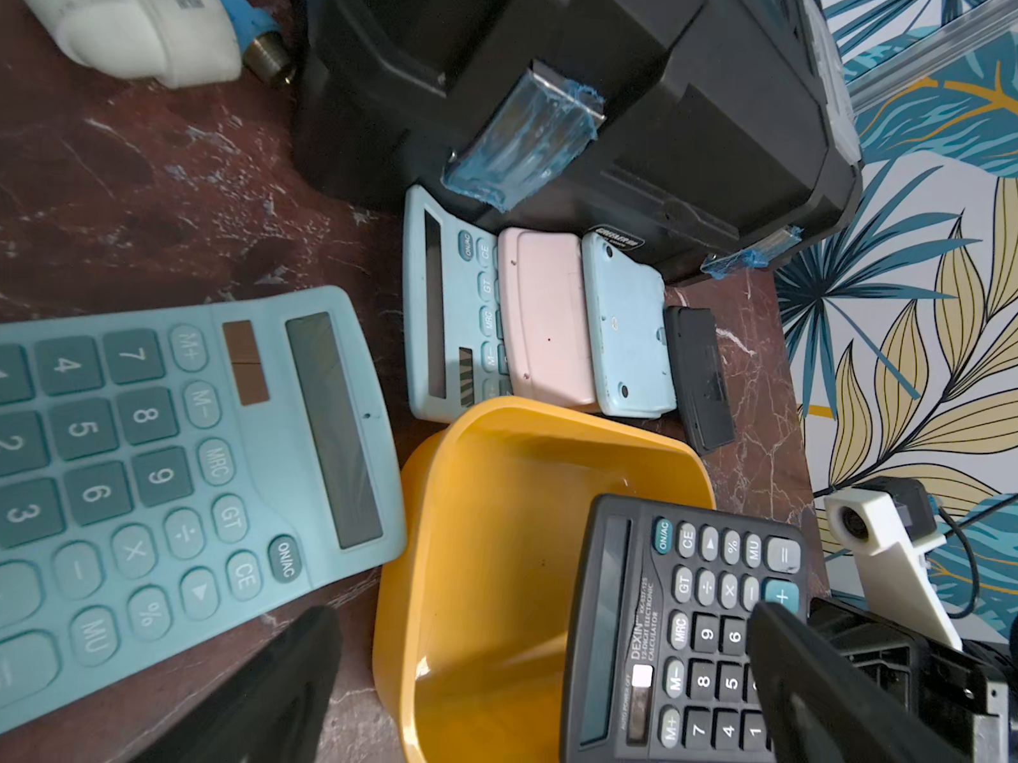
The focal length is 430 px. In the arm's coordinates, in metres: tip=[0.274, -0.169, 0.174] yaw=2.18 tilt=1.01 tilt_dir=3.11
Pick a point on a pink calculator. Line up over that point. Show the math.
Pink calculator: pixel (546, 330)
Going straight down, the gripper lands at: (339, 568)
Gap right in the image ≈ 0.111 m
Gap up in the image ≈ 0.130 m
Image right, in the arm's axes = (cos(yaw), sin(yaw)) = (cos(2.18), sin(2.18)) = (-0.572, 0.820)
Image up, in the arm's axes = (-sin(yaw), cos(yaw)) = (-0.820, -0.572)
Move = gap right · image right + gap up · image up = 0.111 · (-0.572, 0.820) + 0.130 · (-0.820, -0.572) = (-0.170, 0.017) m
Target = tip + move = (0.274, -0.169) + (-0.170, 0.017) = (0.104, -0.152) m
Length of the move = √((-0.170)² + 0.017²) = 0.171 m
Lined up before moving (within 0.02 m)? 0.171 ≥ 0.02, so no
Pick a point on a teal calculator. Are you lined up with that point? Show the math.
Teal calculator: pixel (167, 464)
Going straight down, the gripper lands at: (339, 568)
Gap right in the image ≈ -0.064 m
Gap up in the image ≈ 0.040 m
Image right, in the arm's axes = (cos(yaw), sin(yaw)) = (cos(2.18), sin(2.18)) = (-0.572, 0.820)
Image up, in the arm's axes = (-sin(yaw), cos(yaw)) = (-0.820, -0.572)
Move = gap right · image right + gap up · image up = -0.064 · (-0.572, 0.820) + 0.040 · (-0.820, -0.572) = (0.004, -0.075) m
Target = tip + move = (0.274, -0.169) + (0.004, -0.075) = (0.278, -0.244) m
Length of the move = √(0.004² + (-0.075)²) = 0.075 m
Lined up (within 0.02 m)? 0.075 ≥ 0.02, so no
